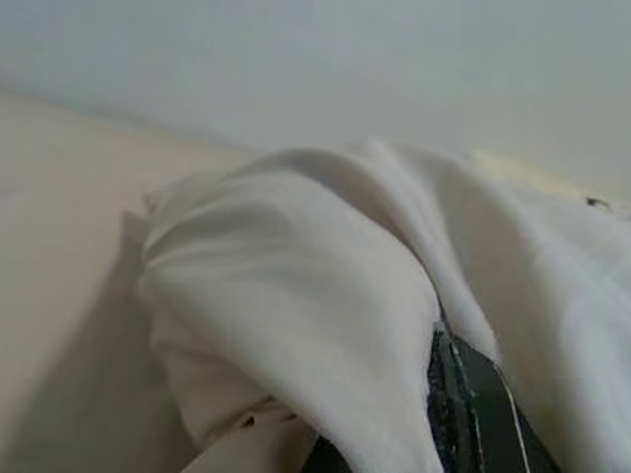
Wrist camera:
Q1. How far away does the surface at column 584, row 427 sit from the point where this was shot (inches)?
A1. About 3in from the camera.

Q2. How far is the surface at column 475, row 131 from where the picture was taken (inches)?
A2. Depth: 35in.

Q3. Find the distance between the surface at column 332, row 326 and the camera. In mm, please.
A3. The depth is 91mm.

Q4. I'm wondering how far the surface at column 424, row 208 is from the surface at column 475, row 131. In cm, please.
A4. 79cm or so.

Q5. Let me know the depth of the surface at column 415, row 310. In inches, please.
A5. Close to 4in.

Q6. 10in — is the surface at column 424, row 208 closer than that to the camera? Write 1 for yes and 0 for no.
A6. 1

